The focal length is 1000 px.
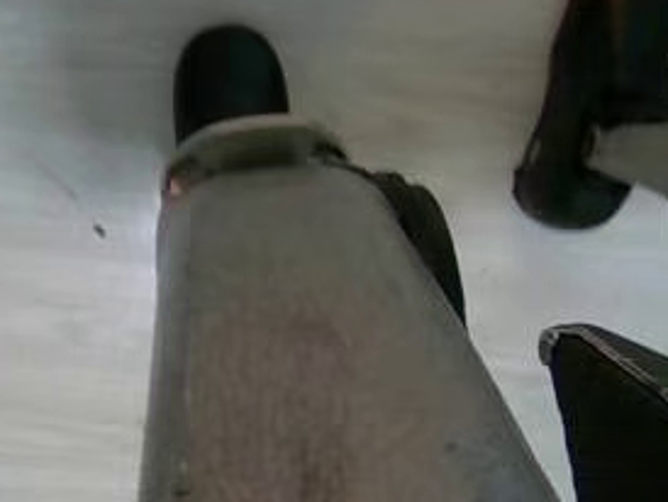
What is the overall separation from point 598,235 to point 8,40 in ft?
1.312

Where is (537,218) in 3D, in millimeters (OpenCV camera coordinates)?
(127, -21, 653)

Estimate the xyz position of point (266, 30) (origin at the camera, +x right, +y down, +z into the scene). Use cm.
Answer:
(-4.2, -13.6, 60.9)

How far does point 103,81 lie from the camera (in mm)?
604

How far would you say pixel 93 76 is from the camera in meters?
0.602

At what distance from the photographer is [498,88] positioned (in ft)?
2.116

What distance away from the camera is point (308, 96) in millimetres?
625

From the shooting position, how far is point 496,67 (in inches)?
25.24

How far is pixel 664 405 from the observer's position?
92 mm

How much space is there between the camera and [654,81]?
61.6 cm

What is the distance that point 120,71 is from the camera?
604 mm

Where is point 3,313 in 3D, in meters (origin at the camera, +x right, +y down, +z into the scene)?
(-0.222, 0.042, 0.645)

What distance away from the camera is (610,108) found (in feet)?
1.987
